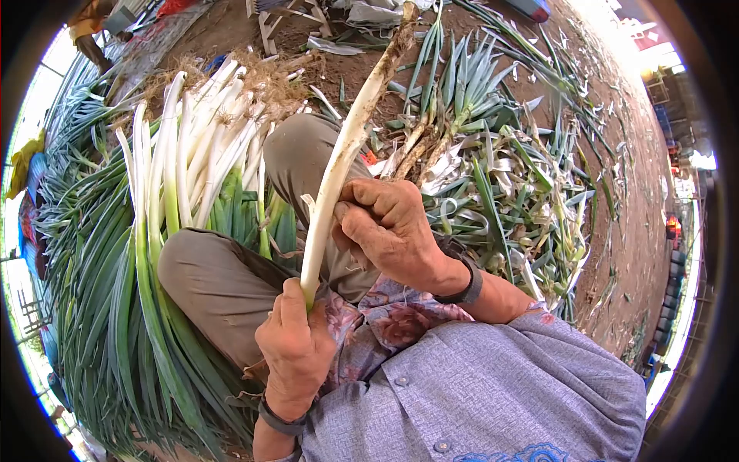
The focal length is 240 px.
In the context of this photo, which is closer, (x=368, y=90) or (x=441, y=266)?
(x=368, y=90)

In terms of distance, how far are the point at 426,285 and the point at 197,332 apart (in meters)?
0.397

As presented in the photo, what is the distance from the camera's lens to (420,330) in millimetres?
283

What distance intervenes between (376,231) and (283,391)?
185mm

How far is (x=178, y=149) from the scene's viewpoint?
0.332 metres

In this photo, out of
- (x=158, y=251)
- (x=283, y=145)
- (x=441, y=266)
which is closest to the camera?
(x=441, y=266)

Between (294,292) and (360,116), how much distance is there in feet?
0.527

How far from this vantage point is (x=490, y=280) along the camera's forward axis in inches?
9.22

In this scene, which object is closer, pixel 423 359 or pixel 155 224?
pixel 423 359

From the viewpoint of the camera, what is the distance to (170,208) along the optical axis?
333 millimetres

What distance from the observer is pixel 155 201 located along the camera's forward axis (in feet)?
0.959

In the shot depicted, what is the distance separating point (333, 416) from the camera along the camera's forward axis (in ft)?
0.637

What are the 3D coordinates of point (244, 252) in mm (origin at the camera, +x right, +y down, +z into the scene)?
(-210, 36, 388)

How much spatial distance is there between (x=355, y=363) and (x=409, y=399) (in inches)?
4.01

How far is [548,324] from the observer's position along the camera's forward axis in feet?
0.631

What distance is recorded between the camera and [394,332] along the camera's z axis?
0.898 feet

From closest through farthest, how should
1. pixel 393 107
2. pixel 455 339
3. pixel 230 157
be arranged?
1. pixel 455 339
2. pixel 230 157
3. pixel 393 107

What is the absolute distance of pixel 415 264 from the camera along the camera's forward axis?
0.175 meters

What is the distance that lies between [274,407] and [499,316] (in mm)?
285

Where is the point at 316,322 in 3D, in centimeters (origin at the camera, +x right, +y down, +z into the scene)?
(-4.4, 8.8, 21.9)

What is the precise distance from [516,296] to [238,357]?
40.7 centimetres

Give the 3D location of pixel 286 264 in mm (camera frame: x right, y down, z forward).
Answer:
(-194, 81, 590)

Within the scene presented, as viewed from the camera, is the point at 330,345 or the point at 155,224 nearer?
the point at 330,345
